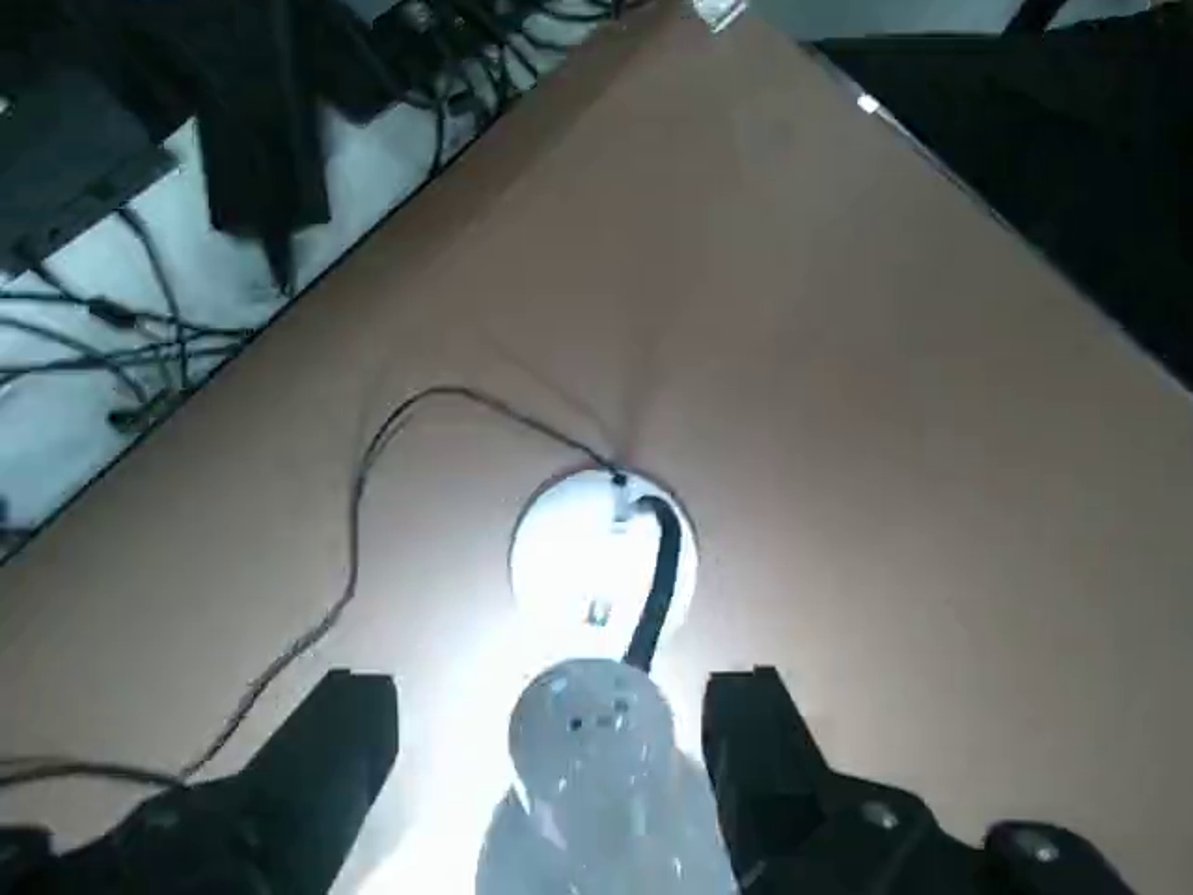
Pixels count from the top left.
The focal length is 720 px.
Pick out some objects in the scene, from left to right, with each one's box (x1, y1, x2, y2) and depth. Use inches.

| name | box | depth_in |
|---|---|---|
| black cable | [0, 757, 185, 791] | 18.8 |
| black cable | [0, 291, 257, 337] | 21.1 |
| black cable | [0, 345, 240, 386] | 21.1 |
| black power adapter | [0, 69, 173, 276] | 20.8 |
| black cable | [116, 207, 190, 392] | 21.9 |
| white round lamp | [509, 470, 697, 658] | 21.4 |

